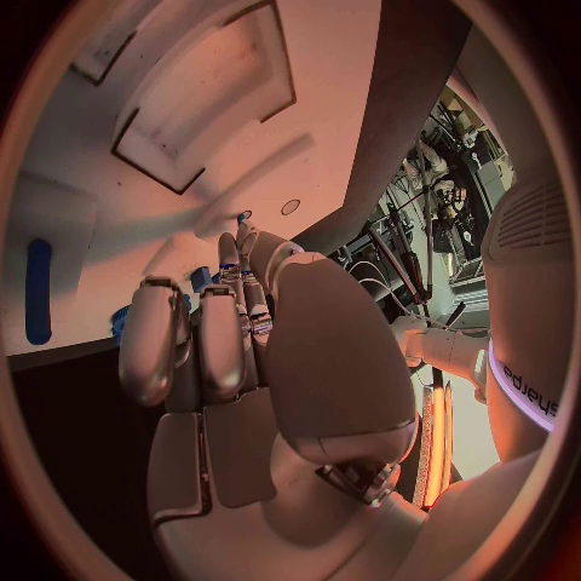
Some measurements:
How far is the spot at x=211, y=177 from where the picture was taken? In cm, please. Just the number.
8.8
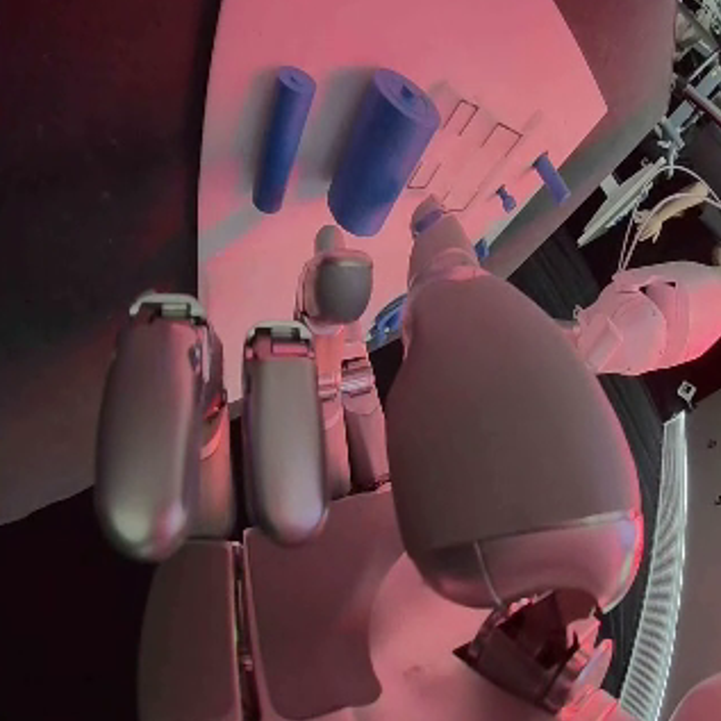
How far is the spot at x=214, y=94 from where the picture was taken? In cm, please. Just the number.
8.2
